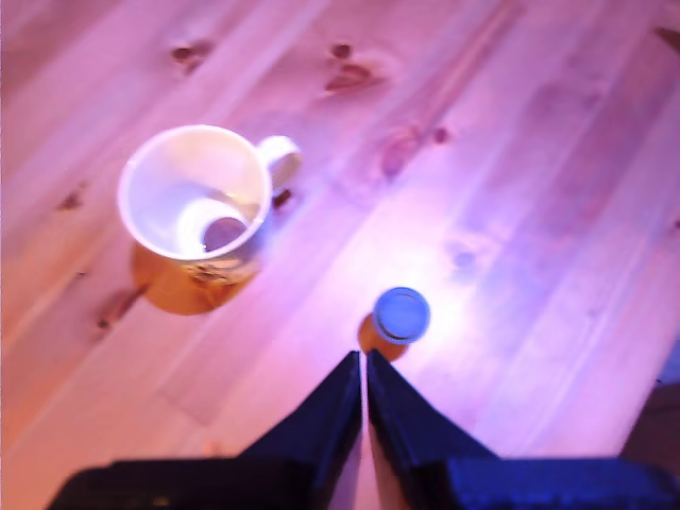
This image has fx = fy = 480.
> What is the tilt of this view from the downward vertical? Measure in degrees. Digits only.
17
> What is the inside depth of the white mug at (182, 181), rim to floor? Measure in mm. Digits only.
74
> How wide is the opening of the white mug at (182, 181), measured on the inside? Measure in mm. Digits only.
77
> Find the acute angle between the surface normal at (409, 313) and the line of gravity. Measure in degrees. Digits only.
1
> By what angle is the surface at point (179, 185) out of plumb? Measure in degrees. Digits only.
5
